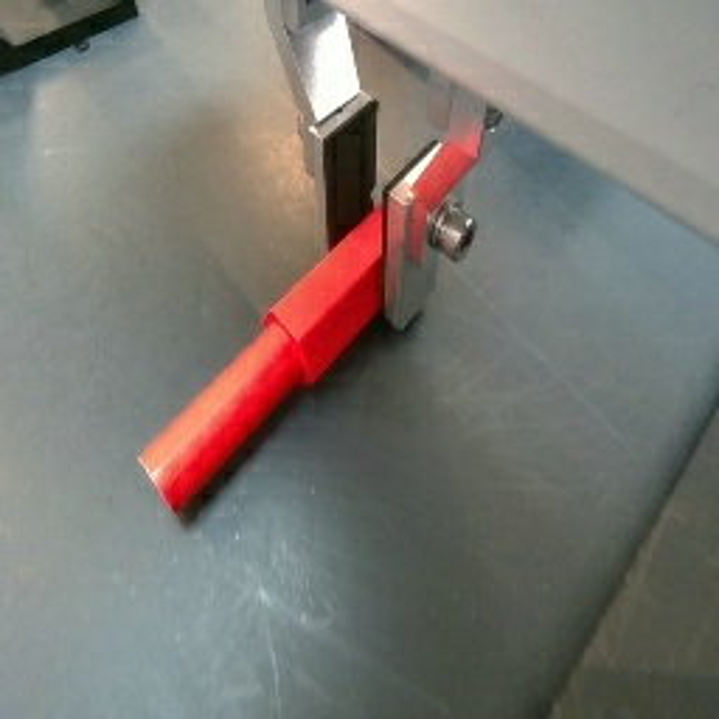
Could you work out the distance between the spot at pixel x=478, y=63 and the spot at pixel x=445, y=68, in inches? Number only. 0.3
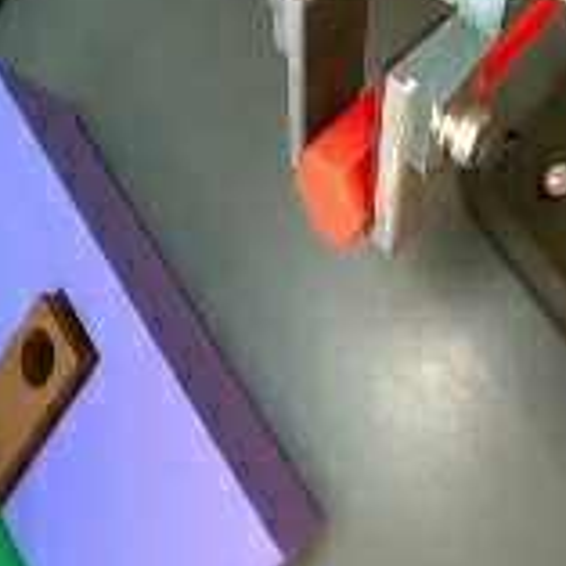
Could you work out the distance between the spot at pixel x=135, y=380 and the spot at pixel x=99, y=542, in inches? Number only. 2.1
